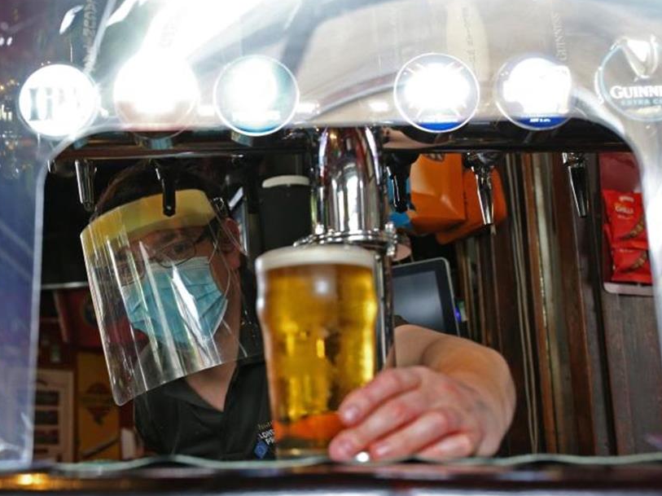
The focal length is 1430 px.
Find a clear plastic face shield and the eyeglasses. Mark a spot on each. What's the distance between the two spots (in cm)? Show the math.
Clear plastic face shield: at (166, 290), depth ~ 178.5 cm
Eyeglasses: at (155, 256), depth ~ 178.4 cm
Offset across the image ~ 4.4 cm
Depth offset = 178.5 - 178.4 = 0.1 cm
Straight-line distance = sqrt(offset across the image**2 + depth offset**2) = sqrt(4.4**2 + 0.1**2) = 4.4 cm
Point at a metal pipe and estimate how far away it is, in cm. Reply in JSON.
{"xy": [357, 209], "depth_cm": 130.9}
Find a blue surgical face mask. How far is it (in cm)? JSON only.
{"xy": [177, 303], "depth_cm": 179.3}
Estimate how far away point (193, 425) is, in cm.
203.8
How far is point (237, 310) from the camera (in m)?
1.875
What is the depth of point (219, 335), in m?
1.839
